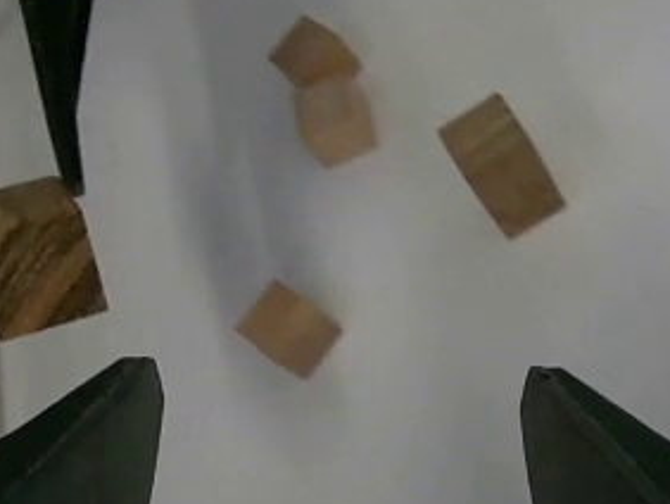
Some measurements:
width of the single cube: 4 cm.
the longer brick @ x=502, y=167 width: 3 cm.
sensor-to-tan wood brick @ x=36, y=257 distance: 24 cm.
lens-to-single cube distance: 41 cm.
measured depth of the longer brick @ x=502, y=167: 37 cm.
